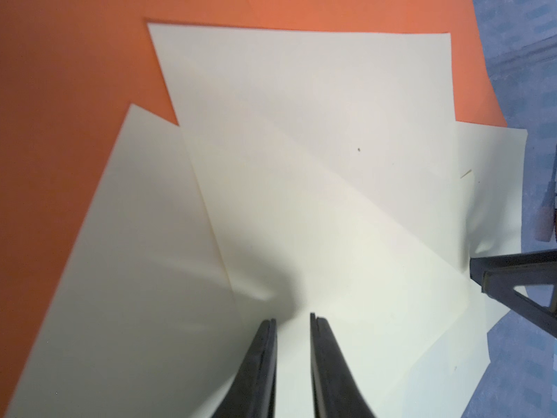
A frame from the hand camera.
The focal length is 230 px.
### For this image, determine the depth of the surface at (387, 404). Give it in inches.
5.5 inches.

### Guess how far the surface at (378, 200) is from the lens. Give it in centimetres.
12.2 centimetres.

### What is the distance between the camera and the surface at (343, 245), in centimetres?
11.3 centimetres.

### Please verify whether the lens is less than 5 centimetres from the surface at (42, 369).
Nope.

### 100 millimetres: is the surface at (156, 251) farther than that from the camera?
Nope.

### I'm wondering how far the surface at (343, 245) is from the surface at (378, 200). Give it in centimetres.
3.1 centimetres.

